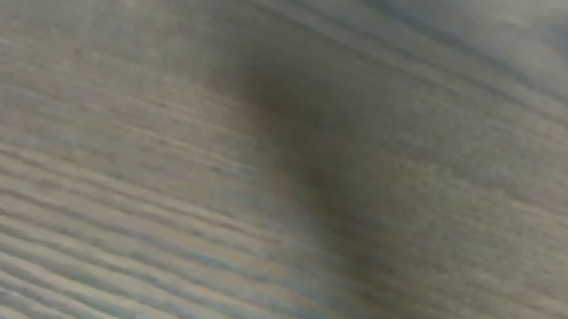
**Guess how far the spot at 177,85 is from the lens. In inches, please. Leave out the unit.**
14.3

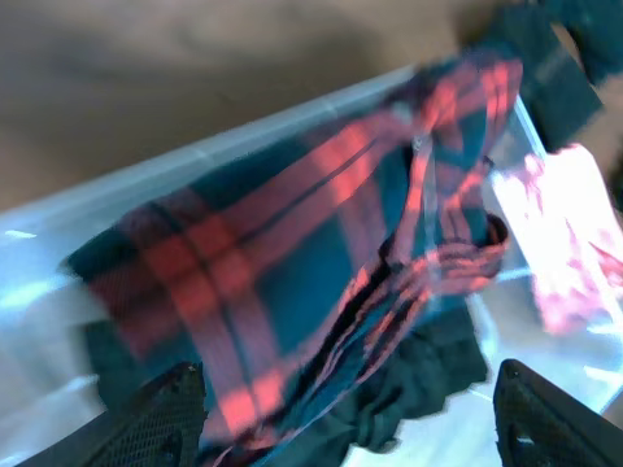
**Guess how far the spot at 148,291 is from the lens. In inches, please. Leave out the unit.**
6.0

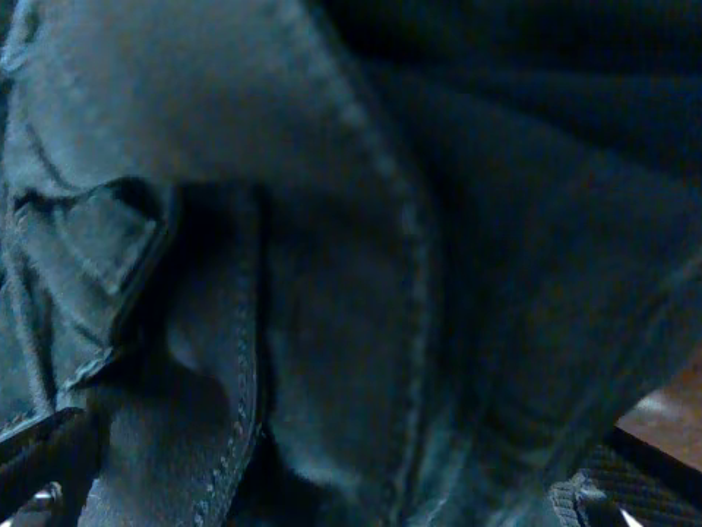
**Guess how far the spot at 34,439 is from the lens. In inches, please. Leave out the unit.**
2.9

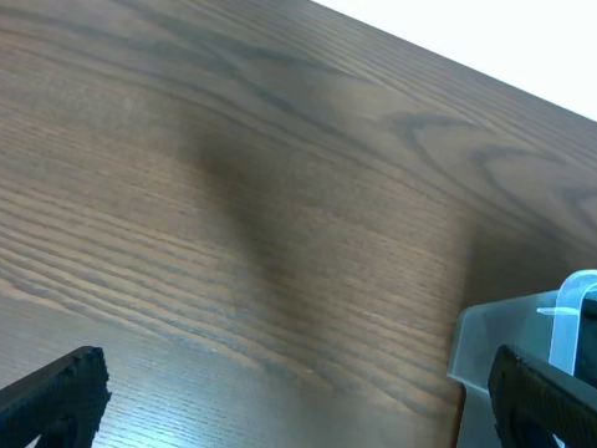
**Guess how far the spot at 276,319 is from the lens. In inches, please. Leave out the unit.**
13.3

